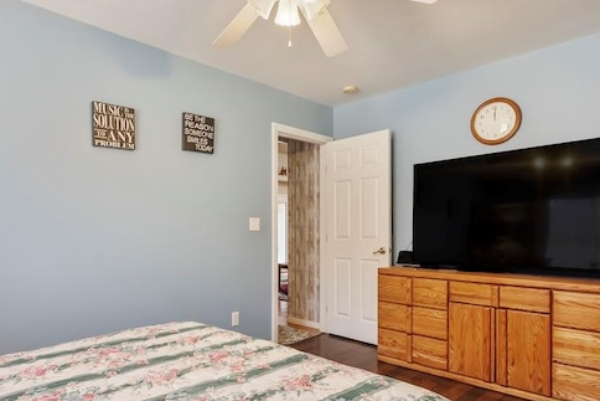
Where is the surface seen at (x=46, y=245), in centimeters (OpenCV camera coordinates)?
(-155, 27, 216)

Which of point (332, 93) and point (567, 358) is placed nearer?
point (567, 358)

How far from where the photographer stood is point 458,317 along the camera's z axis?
9.27ft

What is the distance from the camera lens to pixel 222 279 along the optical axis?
3.10 m

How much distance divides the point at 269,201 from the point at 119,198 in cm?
138

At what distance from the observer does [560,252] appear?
2.64 meters

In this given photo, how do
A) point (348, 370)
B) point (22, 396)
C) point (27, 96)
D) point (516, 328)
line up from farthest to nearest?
point (516, 328) → point (27, 96) → point (348, 370) → point (22, 396)

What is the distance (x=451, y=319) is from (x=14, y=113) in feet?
10.5

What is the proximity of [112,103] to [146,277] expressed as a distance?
1236 millimetres

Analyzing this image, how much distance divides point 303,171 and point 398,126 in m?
1.29

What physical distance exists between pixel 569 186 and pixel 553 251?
0.44 meters

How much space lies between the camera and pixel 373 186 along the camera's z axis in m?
3.71

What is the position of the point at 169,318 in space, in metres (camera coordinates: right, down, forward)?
(-0.99, 0.89, 2.73)

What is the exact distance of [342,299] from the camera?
3.91m

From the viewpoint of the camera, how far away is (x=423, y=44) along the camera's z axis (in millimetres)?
2847

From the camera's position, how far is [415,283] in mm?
3057

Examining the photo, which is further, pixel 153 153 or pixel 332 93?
pixel 332 93

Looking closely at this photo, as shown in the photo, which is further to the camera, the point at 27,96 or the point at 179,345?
the point at 27,96

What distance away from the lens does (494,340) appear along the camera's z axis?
8.77ft

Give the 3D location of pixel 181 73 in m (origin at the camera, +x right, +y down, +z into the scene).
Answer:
(-0.93, -0.98, 2.92)

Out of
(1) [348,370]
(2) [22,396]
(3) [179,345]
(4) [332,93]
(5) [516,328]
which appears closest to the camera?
(2) [22,396]

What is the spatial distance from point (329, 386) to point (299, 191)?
3.53 meters

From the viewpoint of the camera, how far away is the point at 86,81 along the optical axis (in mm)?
2399
